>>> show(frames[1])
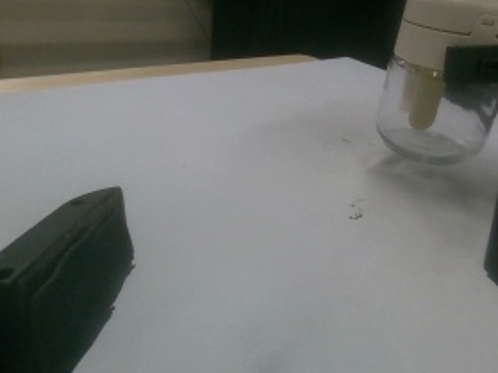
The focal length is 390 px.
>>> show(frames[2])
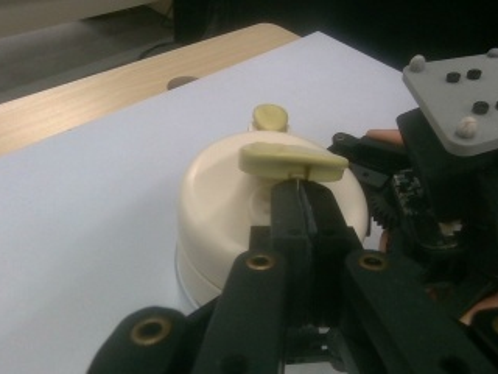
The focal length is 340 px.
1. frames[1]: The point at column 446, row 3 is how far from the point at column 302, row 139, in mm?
165 mm.
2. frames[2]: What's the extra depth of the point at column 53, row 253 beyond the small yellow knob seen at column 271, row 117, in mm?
57 mm.
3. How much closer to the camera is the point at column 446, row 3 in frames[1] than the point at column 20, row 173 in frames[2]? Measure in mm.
37 mm.
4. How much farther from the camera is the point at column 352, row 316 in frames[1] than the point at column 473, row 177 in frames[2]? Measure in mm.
88 mm.
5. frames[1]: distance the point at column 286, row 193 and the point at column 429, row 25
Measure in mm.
148 mm.
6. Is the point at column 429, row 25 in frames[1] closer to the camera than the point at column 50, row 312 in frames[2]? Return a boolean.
False
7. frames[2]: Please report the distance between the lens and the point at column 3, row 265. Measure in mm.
219 mm.
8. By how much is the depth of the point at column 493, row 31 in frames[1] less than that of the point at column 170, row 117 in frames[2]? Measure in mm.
113 mm.
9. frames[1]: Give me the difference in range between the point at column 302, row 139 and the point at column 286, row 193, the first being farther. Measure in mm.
81 mm.
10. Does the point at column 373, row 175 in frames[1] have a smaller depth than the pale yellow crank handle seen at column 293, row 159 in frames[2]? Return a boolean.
False
